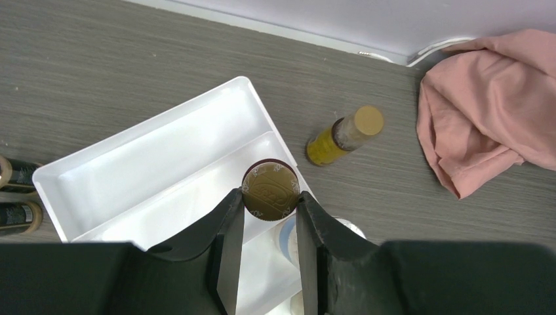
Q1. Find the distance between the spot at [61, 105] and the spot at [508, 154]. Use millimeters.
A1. 598 mm or so.

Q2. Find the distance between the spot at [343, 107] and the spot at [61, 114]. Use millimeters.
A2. 378 mm or so.

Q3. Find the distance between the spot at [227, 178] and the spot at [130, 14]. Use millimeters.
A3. 267 mm or so.

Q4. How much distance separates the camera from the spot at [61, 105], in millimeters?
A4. Roughly 359 mm from the viewpoint.

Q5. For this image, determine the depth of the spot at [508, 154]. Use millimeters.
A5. The depth is 384 mm.

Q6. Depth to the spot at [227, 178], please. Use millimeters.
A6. 371 mm.

